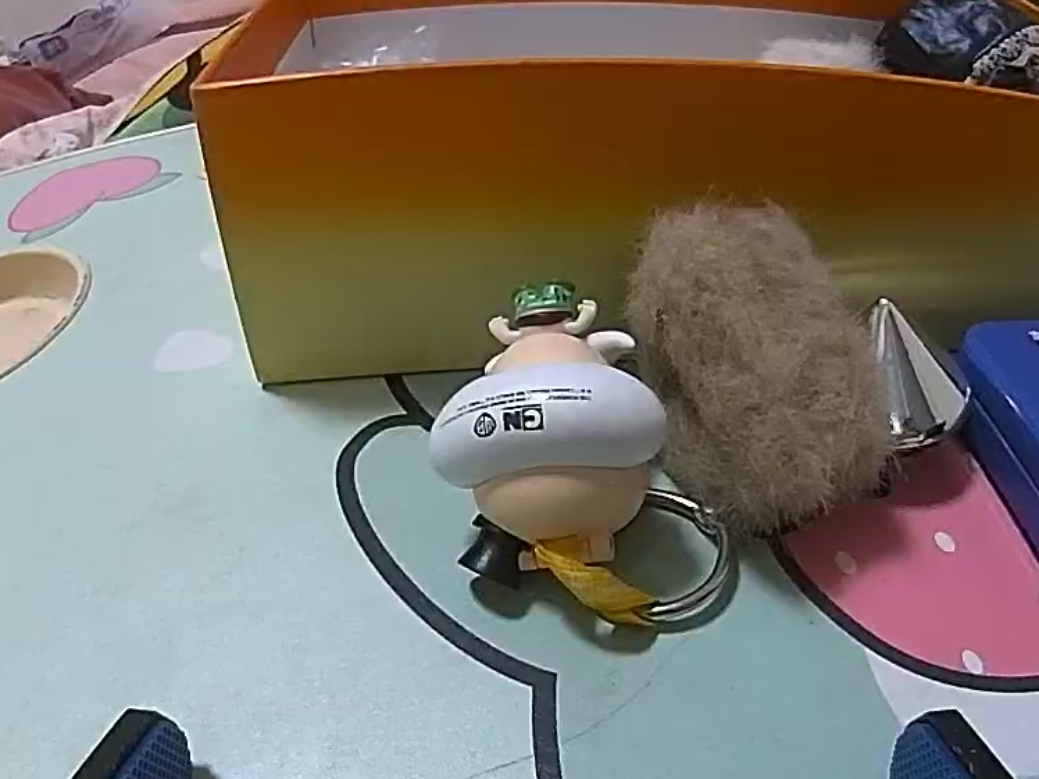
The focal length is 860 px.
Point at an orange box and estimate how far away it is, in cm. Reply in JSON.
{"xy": [428, 135], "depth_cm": 15.1}
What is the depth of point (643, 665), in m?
0.142
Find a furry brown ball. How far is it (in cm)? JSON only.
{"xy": [760, 367], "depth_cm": 13.2}
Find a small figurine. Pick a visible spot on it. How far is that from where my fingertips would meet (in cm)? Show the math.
Where the fingertips would meet: at (534, 699), depth ≈ 13.1 cm
Small figurine: at (552, 442), depth ≈ 12.6 cm
Forward = object depth - fingertip depth = 12.6 - 13.1 = -0.5 cm
Right of the fingertips ≈ 0.3 cm
Down from the fingertips ≈ -4.0 cm
Total distance = √(forward² + right² + down²) = √((-0.5)² + 0.3² + (-4.0)²) = 4.0 cm
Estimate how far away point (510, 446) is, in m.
0.127
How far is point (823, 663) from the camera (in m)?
0.140
